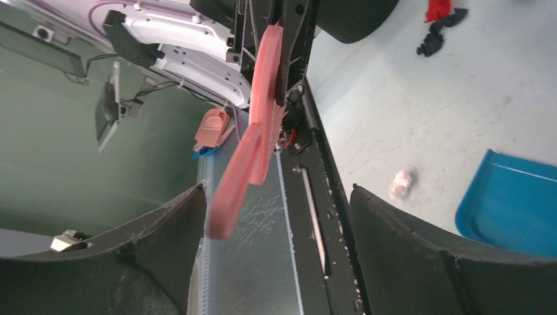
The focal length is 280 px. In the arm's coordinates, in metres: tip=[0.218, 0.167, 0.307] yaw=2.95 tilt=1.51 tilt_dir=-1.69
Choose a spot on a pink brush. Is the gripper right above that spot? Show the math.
Pink brush: at (248, 164)
Spot straight below the gripper: (277, 189)
Offset right in the image ≈ -0.004 m
Offset up in the image ≈ 0.010 m
Image right, in the arm's axes = (cos(yaw), sin(yaw)) = (cos(2.95), sin(2.95)) = (-0.982, 0.190)
Image up, in the arm's axes = (-sin(yaw), cos(yaw)) = (-0.190, -0.982)
Move = offset right × image right + offset up × image up = -0.004 × (-0.982, 0.190) + 0.010 × (-0.190, -0.982) = (0.002, -0.011) m
Goal = tip + move = (0.218, 0.167) + (0.002, -0.011) = (0.220, 0.156) m
Distance to move = √(0.002² + (-0.011)²) = 0.011 m
Lined up (within 0.02 m)? 0.011 < 0.02, so yes
